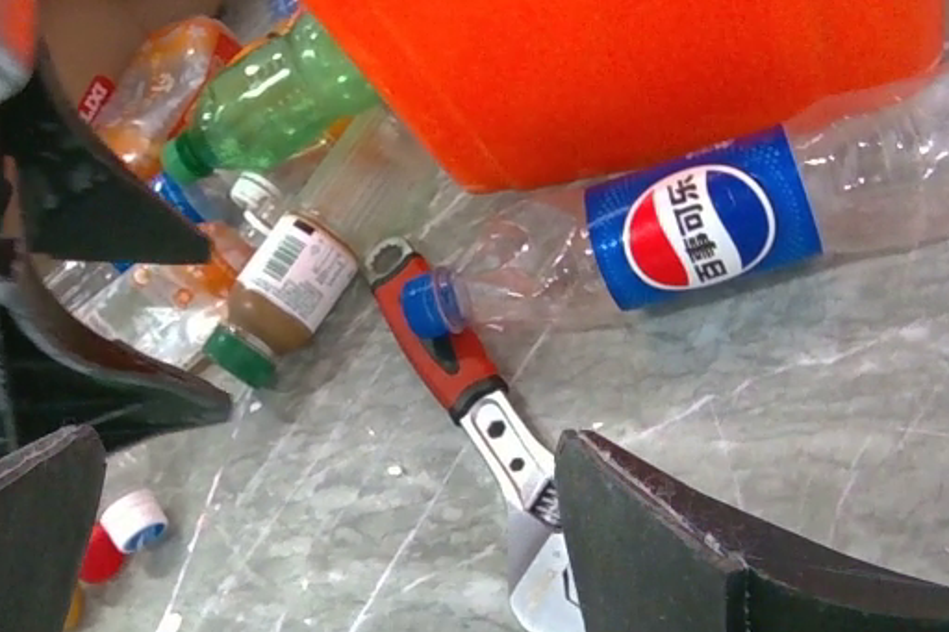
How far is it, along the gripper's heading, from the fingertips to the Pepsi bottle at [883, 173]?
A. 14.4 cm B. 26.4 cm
A
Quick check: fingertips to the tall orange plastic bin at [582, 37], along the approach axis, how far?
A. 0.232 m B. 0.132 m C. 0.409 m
A
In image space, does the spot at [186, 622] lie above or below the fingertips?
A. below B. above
A
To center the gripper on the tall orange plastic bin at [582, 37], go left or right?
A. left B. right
B
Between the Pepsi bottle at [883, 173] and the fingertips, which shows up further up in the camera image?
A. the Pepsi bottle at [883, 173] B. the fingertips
A
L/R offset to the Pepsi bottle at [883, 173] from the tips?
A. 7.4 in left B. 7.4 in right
B
